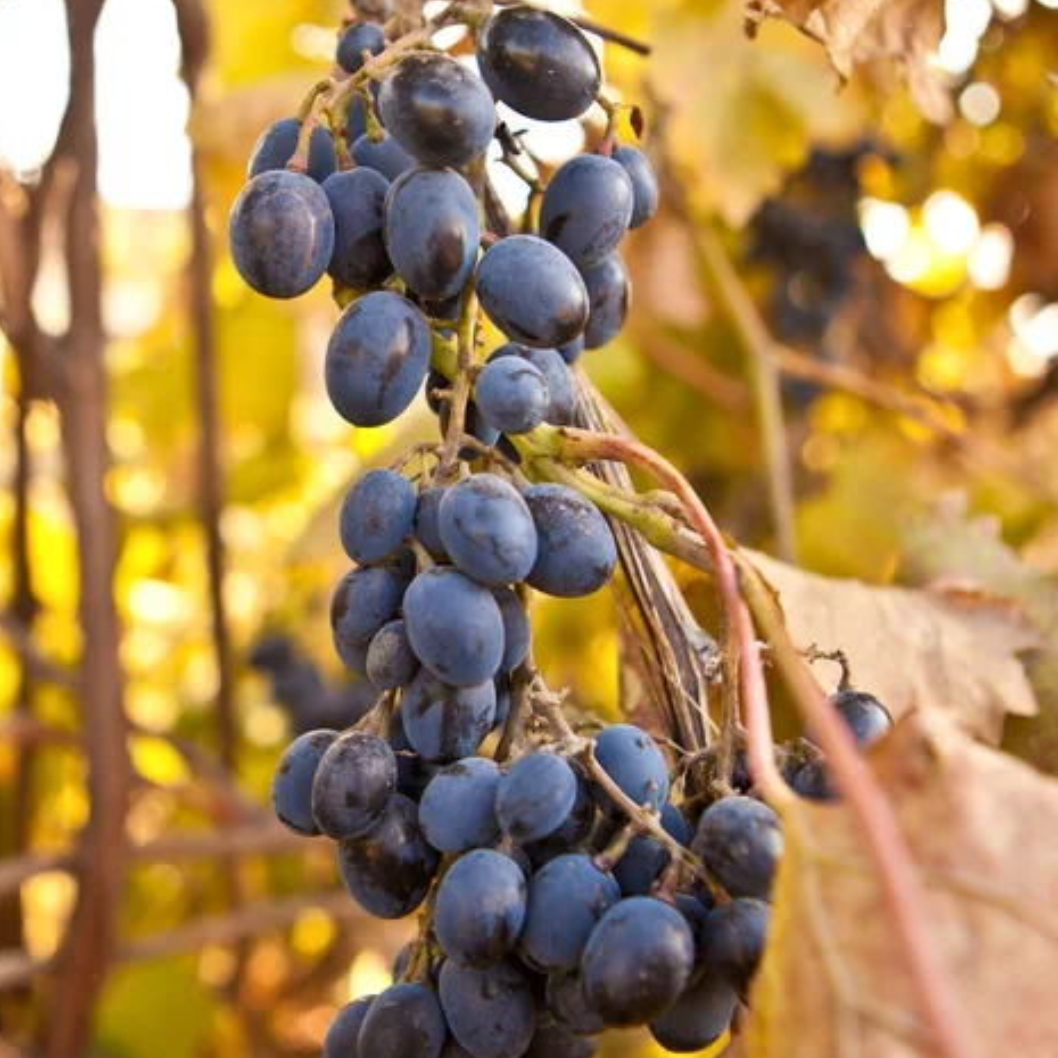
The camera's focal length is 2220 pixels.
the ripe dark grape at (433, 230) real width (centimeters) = 1.5
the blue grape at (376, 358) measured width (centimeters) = 1.6
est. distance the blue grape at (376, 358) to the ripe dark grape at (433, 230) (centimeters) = 2.2
